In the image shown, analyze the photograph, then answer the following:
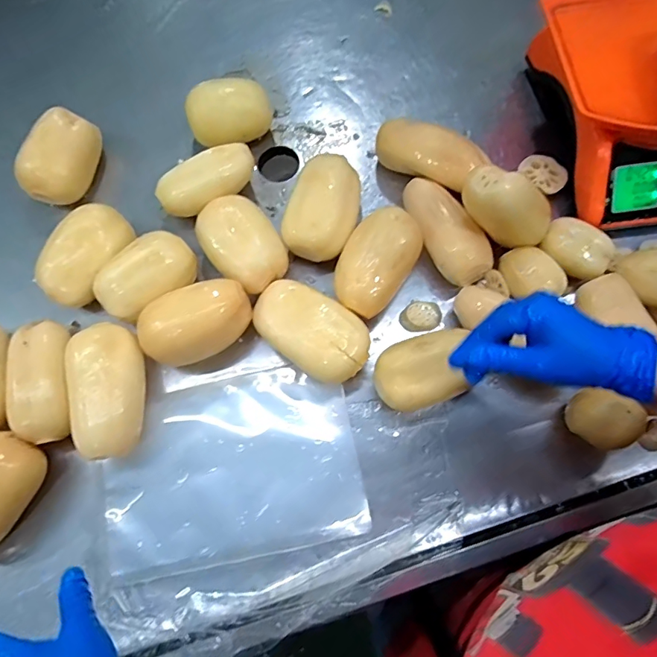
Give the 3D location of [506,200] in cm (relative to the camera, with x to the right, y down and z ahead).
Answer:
(18.5, -13.3, 48.8)

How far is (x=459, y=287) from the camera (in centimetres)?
56.8

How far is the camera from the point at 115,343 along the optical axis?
1.715 ft

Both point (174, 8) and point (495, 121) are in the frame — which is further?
point (174, 8)

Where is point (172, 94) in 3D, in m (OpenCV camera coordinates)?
(-0.235, -0.352, 0.707)

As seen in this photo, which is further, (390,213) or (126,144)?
(126,144)

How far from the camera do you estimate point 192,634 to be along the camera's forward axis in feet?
1.535

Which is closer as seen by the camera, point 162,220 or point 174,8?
point 162,220

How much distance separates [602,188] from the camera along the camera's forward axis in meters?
0.546

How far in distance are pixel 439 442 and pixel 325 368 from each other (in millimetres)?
155

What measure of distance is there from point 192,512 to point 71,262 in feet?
1.052

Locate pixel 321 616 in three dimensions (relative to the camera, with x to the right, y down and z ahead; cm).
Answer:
(-0.7, 28.4, 46.3)

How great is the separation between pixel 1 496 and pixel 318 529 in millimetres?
330

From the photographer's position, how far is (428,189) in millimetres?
577

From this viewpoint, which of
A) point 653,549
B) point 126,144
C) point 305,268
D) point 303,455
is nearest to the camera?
point 653,549

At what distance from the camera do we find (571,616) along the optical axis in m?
0.250

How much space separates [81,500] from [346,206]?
1.512 ft

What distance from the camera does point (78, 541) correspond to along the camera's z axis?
0.518 m

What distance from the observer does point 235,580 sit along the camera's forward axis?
501mm

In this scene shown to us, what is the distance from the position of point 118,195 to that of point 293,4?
422 mm

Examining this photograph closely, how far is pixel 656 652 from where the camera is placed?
21.3 cm

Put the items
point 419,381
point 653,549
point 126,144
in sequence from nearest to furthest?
point 653,549 < point 419,381 < point 126,144

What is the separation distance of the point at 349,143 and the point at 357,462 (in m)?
0.435
